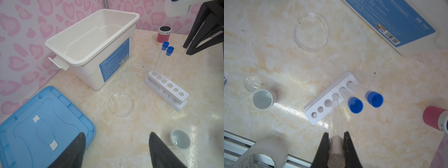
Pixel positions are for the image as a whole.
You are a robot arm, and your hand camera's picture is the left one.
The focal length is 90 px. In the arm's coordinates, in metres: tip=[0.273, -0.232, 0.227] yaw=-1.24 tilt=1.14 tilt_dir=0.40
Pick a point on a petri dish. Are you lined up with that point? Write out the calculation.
Petri dish: pixel (122, 104)
Going straight down, the gripper lands at: (126, 154)
Gap right in the picture ≈ -0.007 m
Gap up in the picture ≈ 0.147 m
Picture right, in the arm's axes = (cos(yaw), sin(yaw)) = (cos(-1.24), sin(-1.24)) = (0.325, -0.946)
Picture up, in the arm's axes = (-sin(yaw), cos(yaw)) = (0.946, 0.325)
Move = gap right × picture right + gap up × picture up = -0.007 × (0.325, -0.946) + 0.147 × (0.946, 0.325) = (0.137, 0.054) m
Goal = tip + move = (0.273, -0.232) + (0.137, 0.054) = (0.410, -0.178) m
Length of the move = √(0.137² + 0.054²) = 0.147 m
Lined up (within 0.02 m)? 0.147 ≥ 0.02, so no
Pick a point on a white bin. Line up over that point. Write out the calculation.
White bin: pixel (89, 73)
Going straight down, the gripper lands at: (126, 154)
Gap right in the picture ≈ -0.099 m
Gap up in the picture ≈ 0.201 m
Picture right, in the arm's axes = (cos(yaw), sin(yaw)) = (cos(-1.24), sin(-1.24)) = (0.325, -0.946)
Picture up, in the arm's axes = (-sin(yaw), cos(yaw)) = (0.946, 0.325)
Move = gap right × picture right + gap up × picture up = -0.099 × (0.325, -0.946) + 0.201 × (0.946, 0.325) = (0.158, 0.159) m
Goal = tip + move = (0.273, -0.232) + (0.158, 0.159) = (0.431, -0.073) m
Length of the move = √(0.158² + 0.159²) = 0.224 m
Lined up before moving (within 0.02 m)? 0.224 ≥ 0.02, so no
